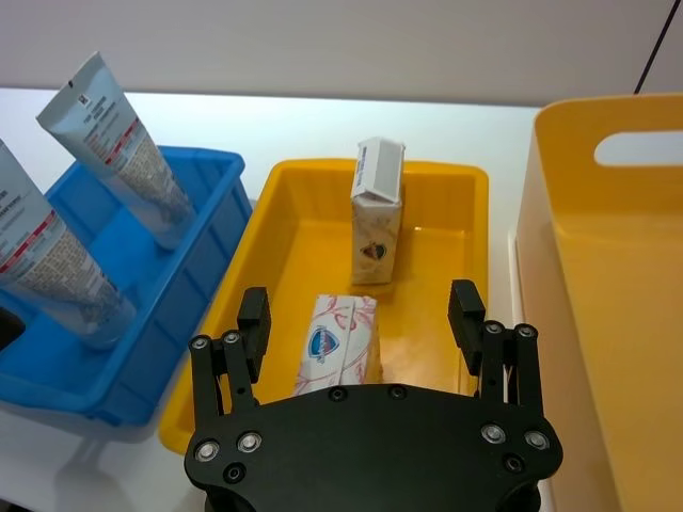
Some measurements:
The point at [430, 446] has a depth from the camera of 4.1 in.
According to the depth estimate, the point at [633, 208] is 14.1 in from the camera.
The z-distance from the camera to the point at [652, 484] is 9.8 in.
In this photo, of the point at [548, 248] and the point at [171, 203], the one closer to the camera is the point at [548, 248].
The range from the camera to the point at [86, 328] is 12.8 in.
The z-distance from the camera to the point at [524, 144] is 17.9 in.
